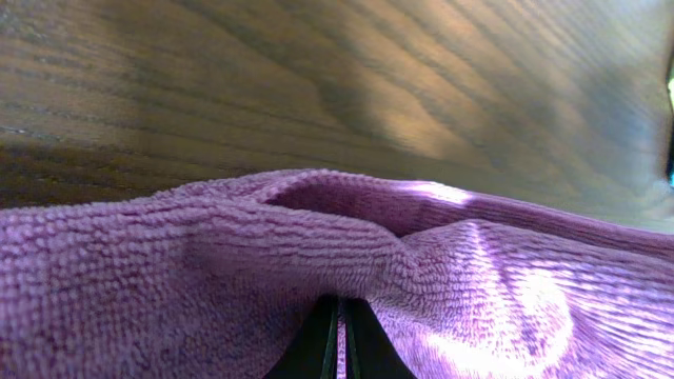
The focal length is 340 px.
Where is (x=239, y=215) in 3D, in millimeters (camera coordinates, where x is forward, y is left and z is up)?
(80, 23, -6)

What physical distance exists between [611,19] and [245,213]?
11.42 inches

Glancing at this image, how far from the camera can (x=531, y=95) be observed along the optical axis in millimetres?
180

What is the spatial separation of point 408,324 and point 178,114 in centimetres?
8.9

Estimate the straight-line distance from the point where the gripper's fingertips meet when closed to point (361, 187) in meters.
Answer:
0.036

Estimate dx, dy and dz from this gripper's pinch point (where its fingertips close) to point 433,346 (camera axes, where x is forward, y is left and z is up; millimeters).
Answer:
(19, -32, -19)

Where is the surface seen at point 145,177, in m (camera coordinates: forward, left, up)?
(0.079, 0.045, 0.003)

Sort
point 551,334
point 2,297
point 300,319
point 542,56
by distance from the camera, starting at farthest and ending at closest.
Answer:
point 542,56 → point 551,334 → point 300,319 → point 2,297

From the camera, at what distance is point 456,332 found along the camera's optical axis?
11.1 cm

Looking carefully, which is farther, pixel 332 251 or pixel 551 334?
pixel 551 334

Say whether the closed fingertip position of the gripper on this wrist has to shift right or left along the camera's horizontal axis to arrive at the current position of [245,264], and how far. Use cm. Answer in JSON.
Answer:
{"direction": "left", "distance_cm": 2.1}

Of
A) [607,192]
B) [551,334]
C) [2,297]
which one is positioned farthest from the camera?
[607,192]

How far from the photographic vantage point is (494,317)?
10.9 centimetres

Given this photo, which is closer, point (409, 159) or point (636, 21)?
point (409, 159)

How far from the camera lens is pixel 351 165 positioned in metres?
0.114

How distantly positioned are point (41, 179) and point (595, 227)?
0.160m

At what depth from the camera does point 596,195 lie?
247mm

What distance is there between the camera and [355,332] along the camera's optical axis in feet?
0.231

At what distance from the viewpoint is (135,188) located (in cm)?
7.8

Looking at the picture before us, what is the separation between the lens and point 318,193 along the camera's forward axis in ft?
0.324

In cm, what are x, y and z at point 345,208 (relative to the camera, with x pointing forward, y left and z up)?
(10.6, -0.2, -0.6)

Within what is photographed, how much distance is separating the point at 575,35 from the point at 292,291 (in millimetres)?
230

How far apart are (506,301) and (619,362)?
1.73 inches

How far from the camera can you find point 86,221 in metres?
0.068

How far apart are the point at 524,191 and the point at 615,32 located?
16.1 cm

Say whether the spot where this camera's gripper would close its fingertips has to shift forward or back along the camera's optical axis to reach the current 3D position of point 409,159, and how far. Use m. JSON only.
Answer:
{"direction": "forward", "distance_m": 0.034}

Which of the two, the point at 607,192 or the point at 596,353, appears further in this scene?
the point at 607,192
